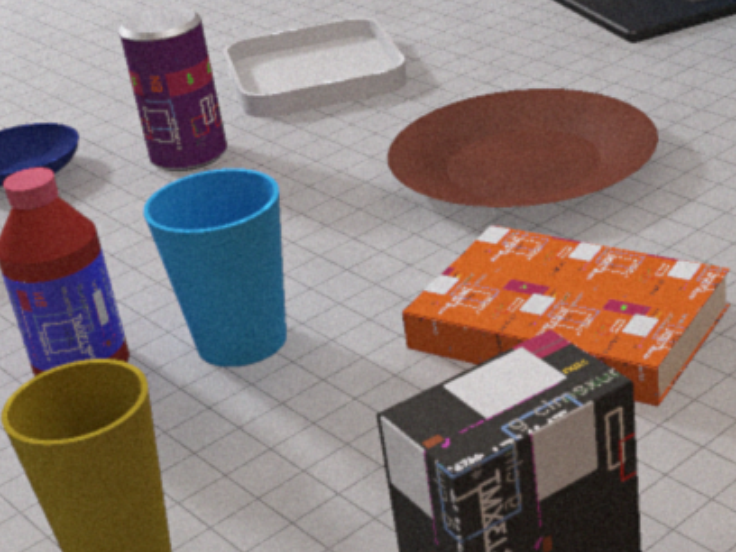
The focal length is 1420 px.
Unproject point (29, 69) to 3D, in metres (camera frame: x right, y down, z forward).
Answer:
(-0.335, -0.206, 1.459)

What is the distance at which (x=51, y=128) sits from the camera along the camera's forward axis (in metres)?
1.264

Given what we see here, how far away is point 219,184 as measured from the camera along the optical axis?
0.943m

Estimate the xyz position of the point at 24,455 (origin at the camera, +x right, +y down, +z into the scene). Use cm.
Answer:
(-16.4, 8.6, 69.9)

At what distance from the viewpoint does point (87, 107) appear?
135.3 centimetres

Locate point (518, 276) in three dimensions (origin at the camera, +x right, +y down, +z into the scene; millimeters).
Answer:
(98, 1, 927)

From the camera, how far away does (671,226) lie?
1.015 metres

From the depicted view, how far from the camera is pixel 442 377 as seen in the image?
889 millimetres

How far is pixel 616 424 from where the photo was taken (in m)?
0.585

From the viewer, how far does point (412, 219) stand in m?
1.077

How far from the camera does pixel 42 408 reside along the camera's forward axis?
74.2 cm

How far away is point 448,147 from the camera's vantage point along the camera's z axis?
3.812 ft
